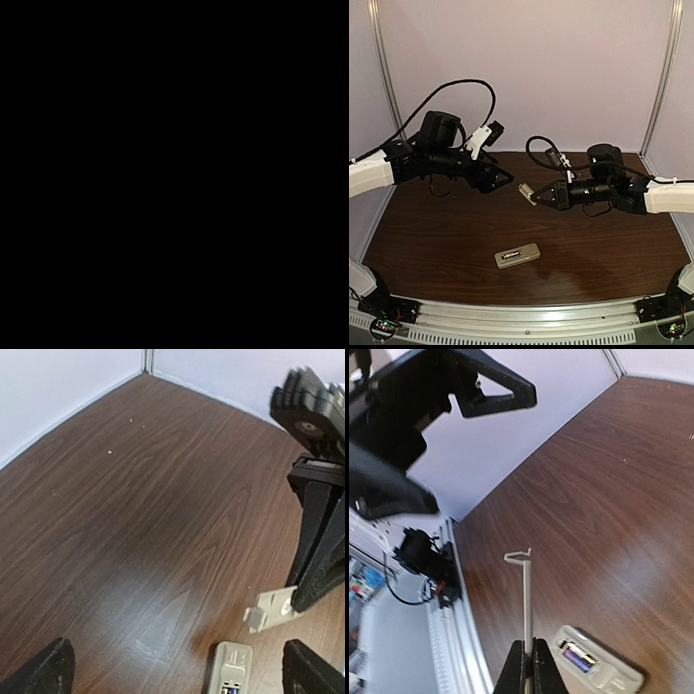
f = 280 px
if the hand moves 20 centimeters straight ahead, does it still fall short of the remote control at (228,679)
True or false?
False.
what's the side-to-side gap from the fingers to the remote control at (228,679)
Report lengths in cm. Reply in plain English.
Centering the tool tip on the remote control at (228,679) calls for a sideways translation of 6.3 centimeters right.
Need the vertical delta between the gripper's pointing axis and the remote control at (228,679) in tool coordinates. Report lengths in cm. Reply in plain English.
Aligning the fingers with the remote control at (228,679), as seen in the wrist camera, takes a vertical move of 22.0 centimeters down.
